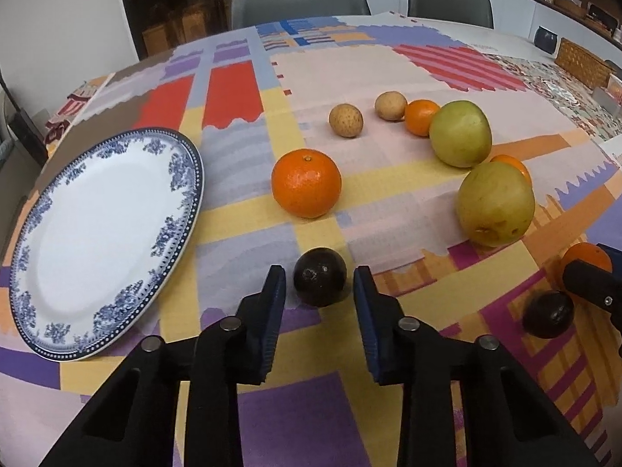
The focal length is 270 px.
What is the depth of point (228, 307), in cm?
12.6
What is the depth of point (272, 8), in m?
0.53
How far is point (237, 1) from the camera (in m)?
0.50
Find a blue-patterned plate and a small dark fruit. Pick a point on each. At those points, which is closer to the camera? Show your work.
Blue-patterned plate: pixel (102, 223), depth ≈ 15.7 cm
Small dark fruit: pixel (320, 280), depth ≈ 11.4 cm
Depths: 11.4 < 15.7
Closer: small dark fruit
